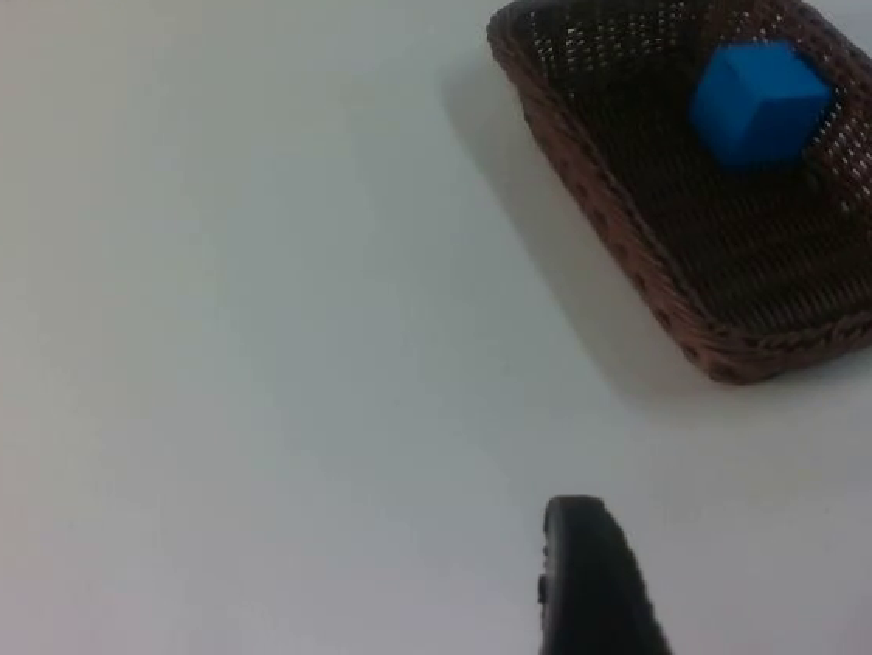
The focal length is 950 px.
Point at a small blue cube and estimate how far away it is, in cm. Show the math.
Pixel: (759, 103)
Edges: (727, 167), (787, 46)
Span in the image = sqrt((787 - 727)^2 + (167 - 46)^2) = 135 px
Physical span: about 7.8 cm
Depth = focal length * physical span / span in the image = 950 * 7.8 / 135 = 54.9 cm
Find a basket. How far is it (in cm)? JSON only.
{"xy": [750, 263], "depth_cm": 52.5}
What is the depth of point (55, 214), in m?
0.557
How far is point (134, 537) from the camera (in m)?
0.425
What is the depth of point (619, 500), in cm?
44.0
